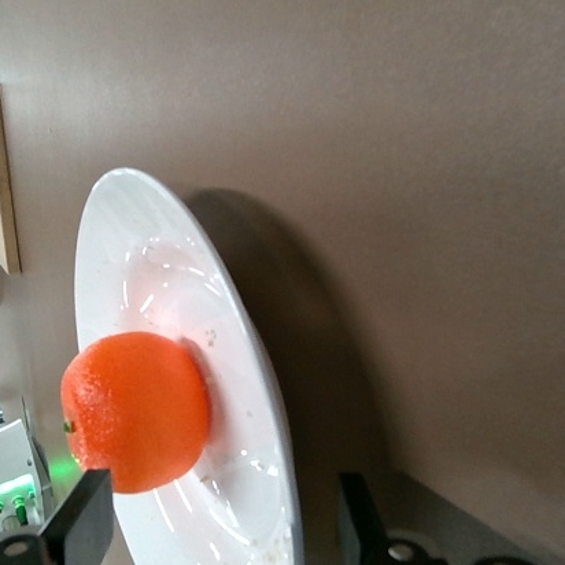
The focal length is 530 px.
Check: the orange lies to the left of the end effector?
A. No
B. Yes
B
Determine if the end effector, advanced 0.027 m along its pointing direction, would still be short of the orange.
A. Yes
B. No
A
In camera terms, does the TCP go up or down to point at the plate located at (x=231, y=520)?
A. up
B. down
B
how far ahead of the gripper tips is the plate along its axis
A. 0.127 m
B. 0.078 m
B
